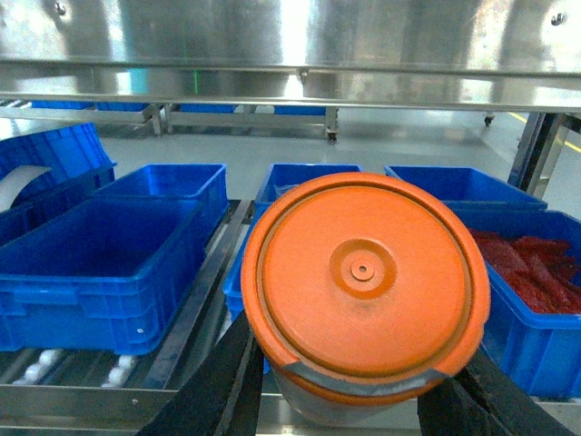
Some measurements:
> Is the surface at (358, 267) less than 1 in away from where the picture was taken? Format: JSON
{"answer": false}
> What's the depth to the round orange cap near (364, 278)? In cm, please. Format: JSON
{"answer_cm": 6.6}
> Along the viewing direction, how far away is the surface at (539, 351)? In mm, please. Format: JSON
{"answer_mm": 575}
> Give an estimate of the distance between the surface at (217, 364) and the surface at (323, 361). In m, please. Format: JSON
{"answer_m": 0.020}
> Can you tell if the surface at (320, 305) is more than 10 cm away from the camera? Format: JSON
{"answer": false}
